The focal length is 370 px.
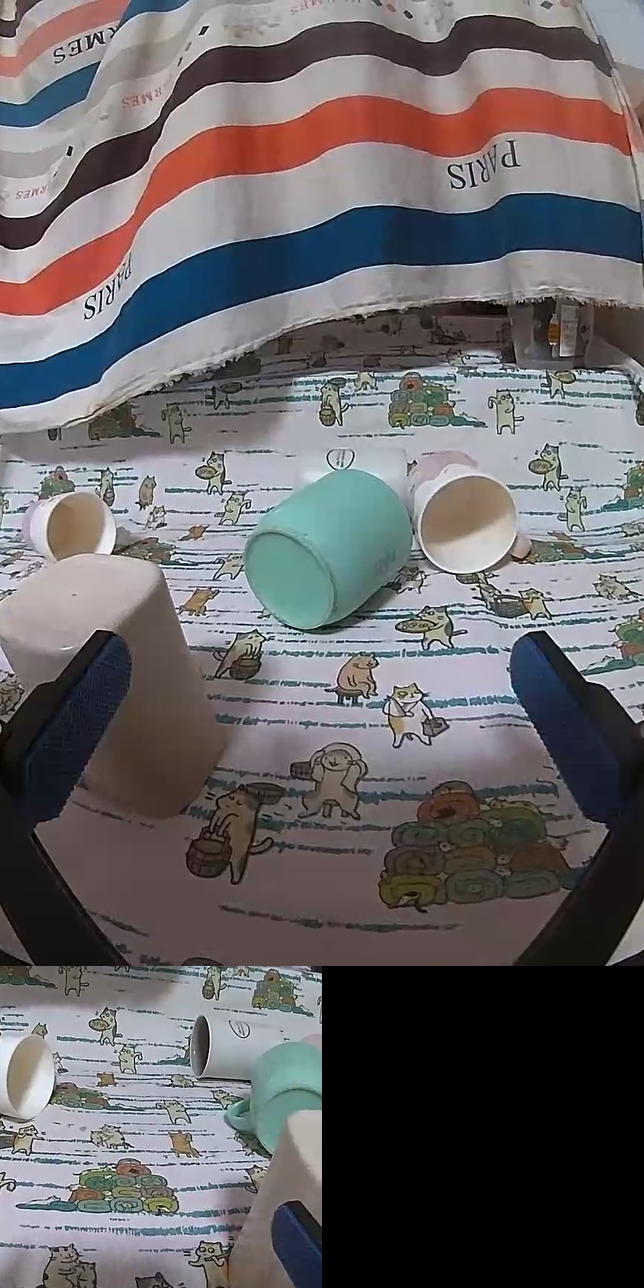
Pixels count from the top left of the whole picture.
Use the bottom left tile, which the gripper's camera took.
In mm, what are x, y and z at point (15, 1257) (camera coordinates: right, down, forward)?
(-82, 78, 192)

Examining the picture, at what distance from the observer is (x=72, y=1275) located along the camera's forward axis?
0.190 meters

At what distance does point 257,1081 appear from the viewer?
31.7cm

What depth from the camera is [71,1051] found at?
1.534ft

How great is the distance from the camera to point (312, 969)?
0.580 m

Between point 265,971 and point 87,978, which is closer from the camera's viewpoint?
point 87,978

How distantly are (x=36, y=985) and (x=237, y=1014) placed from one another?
0.944ft

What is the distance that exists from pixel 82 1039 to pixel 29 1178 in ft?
0.873

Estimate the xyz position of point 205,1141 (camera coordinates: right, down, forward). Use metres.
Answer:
(0.041, 0.014, 0.335)

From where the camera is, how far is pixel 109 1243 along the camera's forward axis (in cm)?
21.6

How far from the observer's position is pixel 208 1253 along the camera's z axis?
0.218m

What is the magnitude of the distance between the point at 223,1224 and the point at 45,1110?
0.204m

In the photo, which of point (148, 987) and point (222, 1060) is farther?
point (148, 987)

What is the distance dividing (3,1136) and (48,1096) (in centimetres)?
6.9

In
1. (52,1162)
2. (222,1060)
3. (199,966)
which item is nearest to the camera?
(52,1162)

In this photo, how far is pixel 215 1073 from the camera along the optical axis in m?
0.449

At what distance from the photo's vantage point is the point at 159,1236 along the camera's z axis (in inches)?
8.97
